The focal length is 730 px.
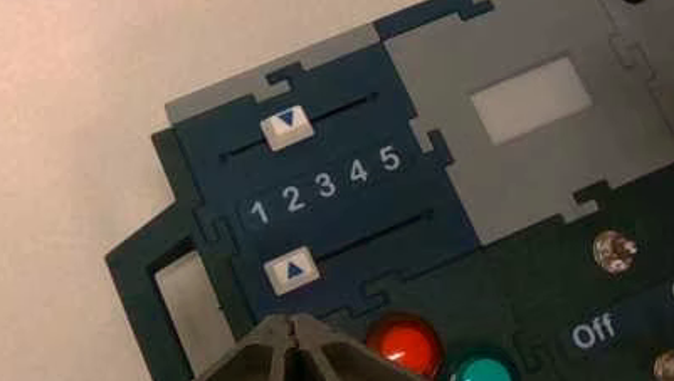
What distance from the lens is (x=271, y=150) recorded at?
1.002ft

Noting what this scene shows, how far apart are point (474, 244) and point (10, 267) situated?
0.669ft

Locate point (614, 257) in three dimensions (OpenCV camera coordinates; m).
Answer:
(0.112, 0.028, 0.314)

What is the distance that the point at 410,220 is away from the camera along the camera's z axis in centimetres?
30.7

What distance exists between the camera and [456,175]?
12.36 inches

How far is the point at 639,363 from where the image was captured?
0.306 meters

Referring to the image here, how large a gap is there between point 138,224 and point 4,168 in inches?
2.69

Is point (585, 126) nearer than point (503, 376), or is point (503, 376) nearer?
point (503, 376)

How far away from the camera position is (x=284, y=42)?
1.170 feet

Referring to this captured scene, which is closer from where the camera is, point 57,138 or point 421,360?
point 421,360

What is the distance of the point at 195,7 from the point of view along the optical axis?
35.3 centimetres

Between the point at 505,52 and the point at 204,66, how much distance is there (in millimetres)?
137

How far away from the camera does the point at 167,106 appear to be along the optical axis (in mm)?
306

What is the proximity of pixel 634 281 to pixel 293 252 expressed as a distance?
5.53 inches

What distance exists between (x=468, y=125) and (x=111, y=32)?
0.172 meters

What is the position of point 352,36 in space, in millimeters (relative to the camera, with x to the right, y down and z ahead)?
(5, -66, 320)

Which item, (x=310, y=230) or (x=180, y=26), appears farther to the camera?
(x=180, y=26)

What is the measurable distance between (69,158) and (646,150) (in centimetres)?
25.4

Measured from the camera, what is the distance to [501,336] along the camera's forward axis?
11.85 inches

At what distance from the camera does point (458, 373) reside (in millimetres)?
289

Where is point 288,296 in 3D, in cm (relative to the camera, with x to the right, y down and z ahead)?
(-2.0, 4.3, 29.3)
